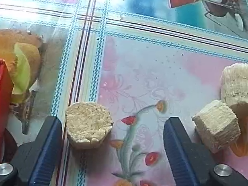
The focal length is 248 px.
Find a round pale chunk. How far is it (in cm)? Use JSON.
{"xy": [89, 124], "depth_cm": 12.0}
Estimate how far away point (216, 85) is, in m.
0.16
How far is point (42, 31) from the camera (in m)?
0.16
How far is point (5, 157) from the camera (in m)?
0.12
